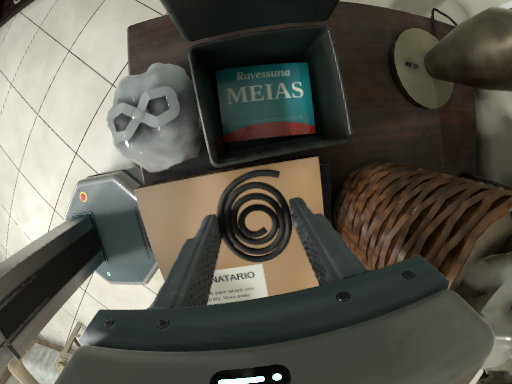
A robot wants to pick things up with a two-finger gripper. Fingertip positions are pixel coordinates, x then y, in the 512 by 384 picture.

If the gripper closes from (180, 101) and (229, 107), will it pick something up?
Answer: Yes

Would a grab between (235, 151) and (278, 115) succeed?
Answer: No

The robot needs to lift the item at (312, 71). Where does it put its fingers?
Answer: [[295, 128], [297, 163]]

